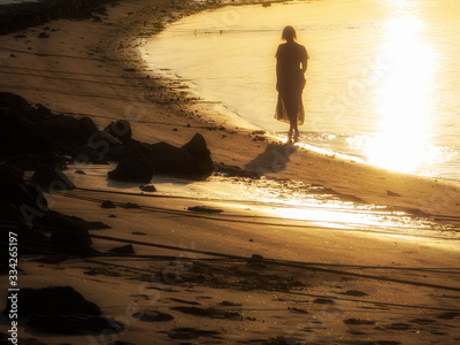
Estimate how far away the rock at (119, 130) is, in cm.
1112.1
